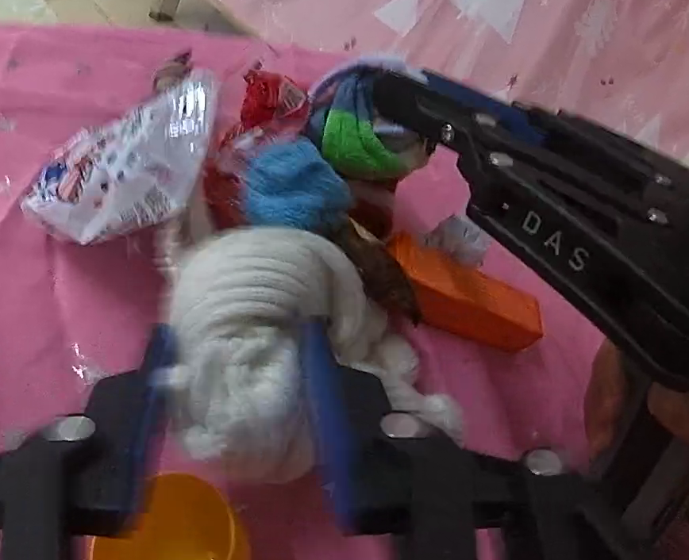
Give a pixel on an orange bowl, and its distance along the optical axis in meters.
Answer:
(169, 544), 0.105 meters

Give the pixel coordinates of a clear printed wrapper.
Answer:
(129, 166)

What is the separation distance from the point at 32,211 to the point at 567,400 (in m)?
0.267

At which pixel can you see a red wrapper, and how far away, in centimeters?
[268, 99], 16.4 centimeters

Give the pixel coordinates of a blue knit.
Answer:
(298,191)

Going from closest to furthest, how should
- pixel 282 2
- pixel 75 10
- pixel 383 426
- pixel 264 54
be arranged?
pixel 383 426 → pixel 264 54 → pixel 282 2 → pixel 75 10

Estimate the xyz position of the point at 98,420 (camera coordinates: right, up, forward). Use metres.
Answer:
(-0.043, -0.027, 0.078)

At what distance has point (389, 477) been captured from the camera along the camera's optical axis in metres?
0.077

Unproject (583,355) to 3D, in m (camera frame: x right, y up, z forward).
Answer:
(0.151, -0.050, 0.277)

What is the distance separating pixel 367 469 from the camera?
0.256 ft

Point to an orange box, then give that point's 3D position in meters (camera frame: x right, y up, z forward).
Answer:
[468,295], at (0.055, -0.008, 0.211)

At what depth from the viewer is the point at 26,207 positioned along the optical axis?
0.450 feet

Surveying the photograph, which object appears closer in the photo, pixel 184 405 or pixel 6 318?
pixel 184 405

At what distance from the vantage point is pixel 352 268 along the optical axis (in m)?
0.129

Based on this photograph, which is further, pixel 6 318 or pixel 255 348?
pixel 6 318

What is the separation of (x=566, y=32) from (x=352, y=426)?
1.182 meters

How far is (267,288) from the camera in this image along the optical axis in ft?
0.369

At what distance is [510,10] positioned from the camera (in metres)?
1.002

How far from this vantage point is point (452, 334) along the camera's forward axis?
227 millimetres

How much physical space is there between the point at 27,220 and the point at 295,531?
0.469 ft

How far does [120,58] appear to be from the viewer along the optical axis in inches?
8.66

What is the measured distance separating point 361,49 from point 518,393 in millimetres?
1186
